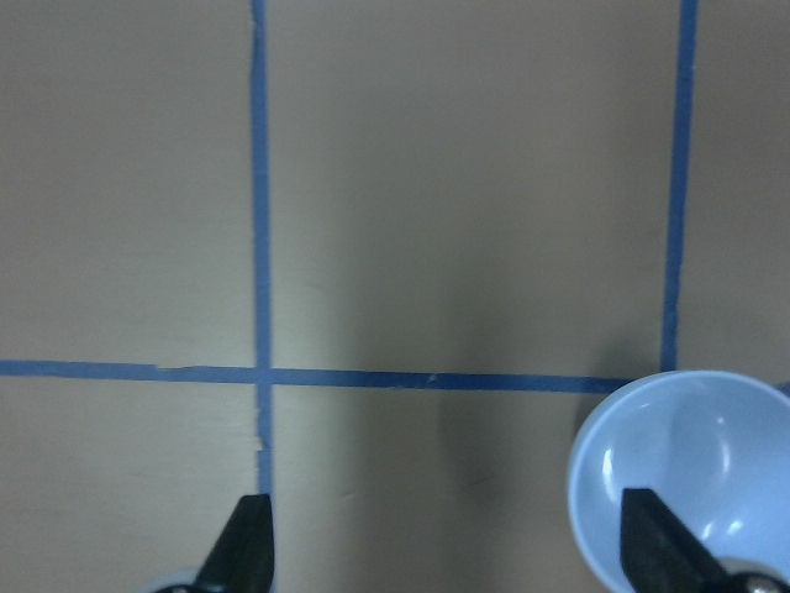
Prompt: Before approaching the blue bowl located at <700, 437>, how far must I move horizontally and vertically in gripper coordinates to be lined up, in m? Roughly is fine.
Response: 0.16 m to the right and 0.04 m down.

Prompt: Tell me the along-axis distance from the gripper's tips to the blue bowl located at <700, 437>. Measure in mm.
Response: 170 mm.

